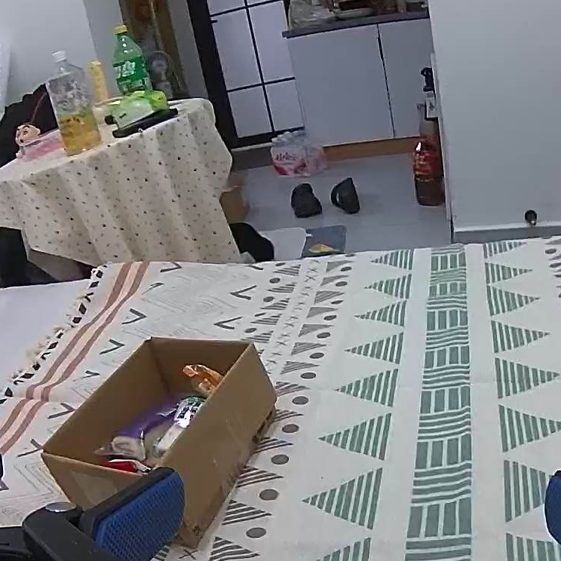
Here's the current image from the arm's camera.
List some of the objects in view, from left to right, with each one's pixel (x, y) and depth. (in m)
1. clear plastic bottle: [68, 90], 0.961 m
2. green plastic bottle: [131, 76], 1.153 m
3. snack package: [135, 440], 0.537 m
4. snack package: [188, 406], 0.549 m
5. snack package: [205, 380], 0.539 m
6. brown cardboard box: [208, 456], 0.485 m
7. brown cardboard box: [234, 205], 2.313 m
8. white plastic bag: [292, 154], 2.778 m
9. black shoe: [305, 203], 2.342 m
10. black shoe: [344, 195], 2.275 m

